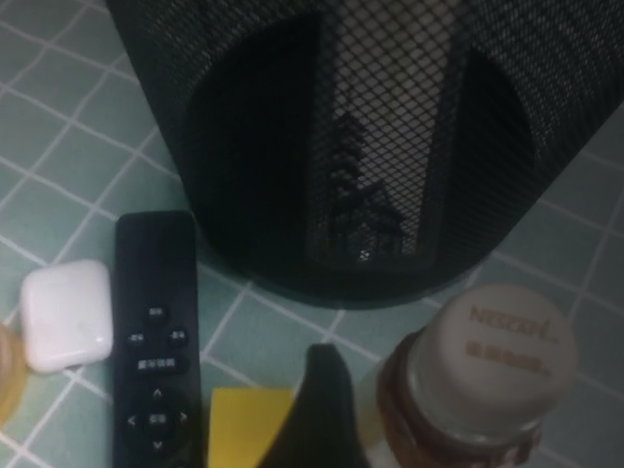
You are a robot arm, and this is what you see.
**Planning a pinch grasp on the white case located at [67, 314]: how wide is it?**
I'd say 4 cm.

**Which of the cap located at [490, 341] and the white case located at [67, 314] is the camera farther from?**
The more distant is the white case.

